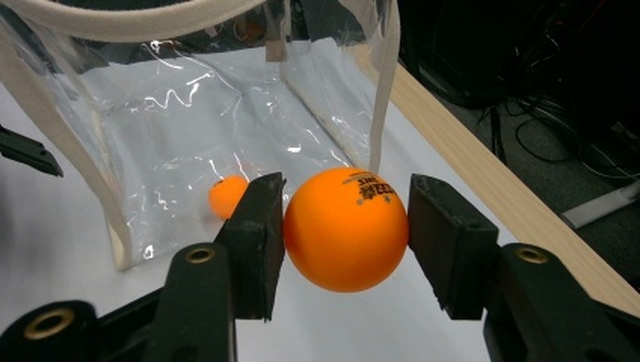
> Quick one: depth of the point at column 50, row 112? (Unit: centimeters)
14.8 centimeters
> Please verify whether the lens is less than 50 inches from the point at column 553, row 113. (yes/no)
no
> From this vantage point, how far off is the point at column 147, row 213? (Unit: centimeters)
29.4 centimeters
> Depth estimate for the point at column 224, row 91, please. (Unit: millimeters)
393 millimeters
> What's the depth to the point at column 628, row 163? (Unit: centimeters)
140.8 centimeters
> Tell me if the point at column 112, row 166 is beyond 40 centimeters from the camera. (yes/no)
no
